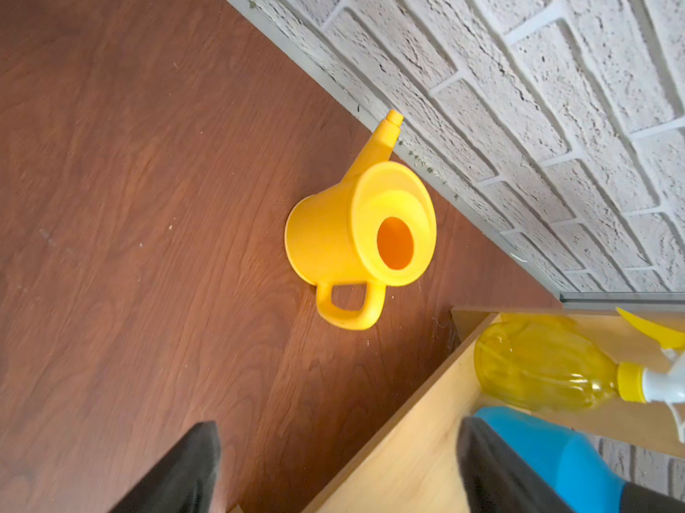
### In the camera's image, would moving the translucent yellow spray bottle seen at column 541, row 368 straight to the left head it toward the yellow watering can seen at column 359, row 232?
yes

### Moving a pointer rightward across the image, is the yellow watering can seen at column 359, row 232 reached after the translucent yellow spray bottle seen at column 541, row 368?
no

### If this photo were flipped upside down, would the yellow watering can seen at column 359, row 232 appear below the translucent yellow spray bottle seen at column 541, row 368?
yes

